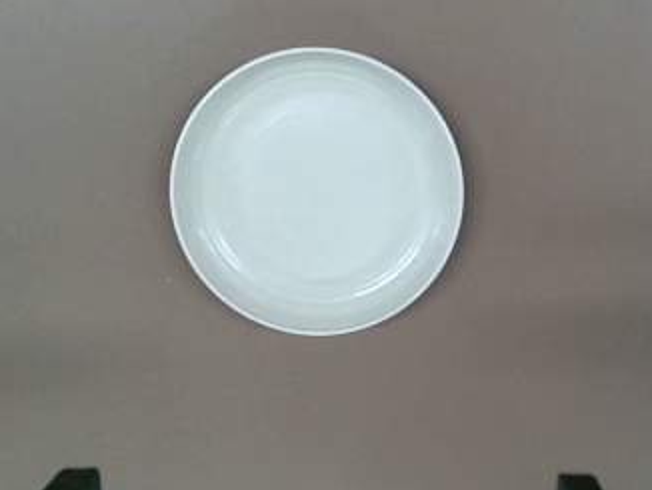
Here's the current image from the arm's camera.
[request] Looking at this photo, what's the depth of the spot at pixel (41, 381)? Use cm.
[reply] 60.2 centimetres
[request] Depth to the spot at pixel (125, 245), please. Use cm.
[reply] 57.0 centimetres
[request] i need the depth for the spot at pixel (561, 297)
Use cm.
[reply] 55.2 centimetres
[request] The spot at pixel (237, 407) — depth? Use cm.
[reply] 59.4 centimetres
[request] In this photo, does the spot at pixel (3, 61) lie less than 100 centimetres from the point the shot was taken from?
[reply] yes
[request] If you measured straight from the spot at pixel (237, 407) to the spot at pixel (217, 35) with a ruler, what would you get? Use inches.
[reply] 10.7 inches
